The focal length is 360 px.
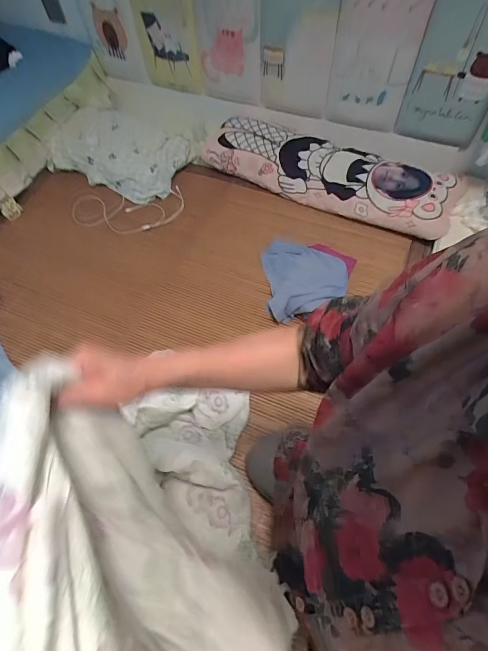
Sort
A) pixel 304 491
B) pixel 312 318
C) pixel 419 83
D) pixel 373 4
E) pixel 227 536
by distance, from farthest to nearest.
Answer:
pixel 419 83 → pixel 373 4 → pixel 227 536 → pixel 312 318 → pixel 304 491

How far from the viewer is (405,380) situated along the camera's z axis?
0.833 ft

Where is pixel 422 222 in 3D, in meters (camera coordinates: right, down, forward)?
(0.582, -0.336, 1.182)

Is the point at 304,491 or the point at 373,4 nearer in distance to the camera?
the point at 304,491

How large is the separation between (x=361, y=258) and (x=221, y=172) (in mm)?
665

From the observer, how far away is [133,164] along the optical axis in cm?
141.7

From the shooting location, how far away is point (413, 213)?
1.171 meters

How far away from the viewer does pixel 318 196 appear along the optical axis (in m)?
1.301

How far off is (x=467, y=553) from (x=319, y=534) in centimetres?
12.1

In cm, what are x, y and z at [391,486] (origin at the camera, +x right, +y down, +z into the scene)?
(10.0, 10.9, 24.6)

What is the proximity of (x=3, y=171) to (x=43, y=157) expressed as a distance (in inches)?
7.81

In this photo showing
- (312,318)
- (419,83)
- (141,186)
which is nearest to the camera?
(312,318)

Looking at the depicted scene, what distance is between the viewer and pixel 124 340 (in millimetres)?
1069

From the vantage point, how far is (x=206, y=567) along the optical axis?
424 millimetres

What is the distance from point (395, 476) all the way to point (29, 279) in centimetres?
136.6

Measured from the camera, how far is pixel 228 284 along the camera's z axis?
1182 mm

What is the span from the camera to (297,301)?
102.4cm

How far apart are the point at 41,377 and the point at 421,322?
33.2 centimetres

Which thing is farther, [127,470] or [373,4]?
[373,4]

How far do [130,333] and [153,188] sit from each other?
2.122 ft

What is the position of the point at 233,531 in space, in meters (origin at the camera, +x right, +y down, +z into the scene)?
(-0.022, 0.449, 0.791)

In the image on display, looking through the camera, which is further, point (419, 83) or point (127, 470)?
point (419, 83)

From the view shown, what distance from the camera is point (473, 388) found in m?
0.212
